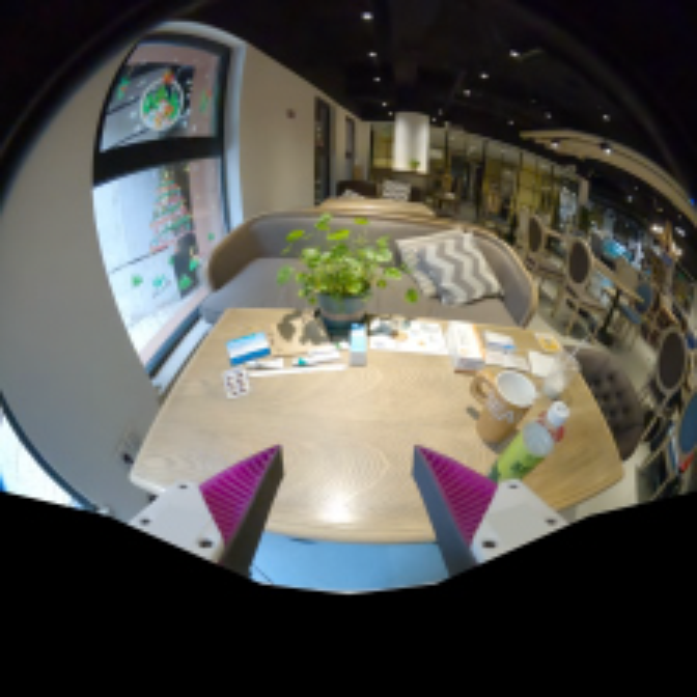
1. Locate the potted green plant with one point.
<340, 278>
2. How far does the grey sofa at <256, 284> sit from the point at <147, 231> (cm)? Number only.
66.9
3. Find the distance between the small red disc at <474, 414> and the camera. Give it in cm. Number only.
not in this picture
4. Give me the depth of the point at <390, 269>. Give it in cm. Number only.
65.2
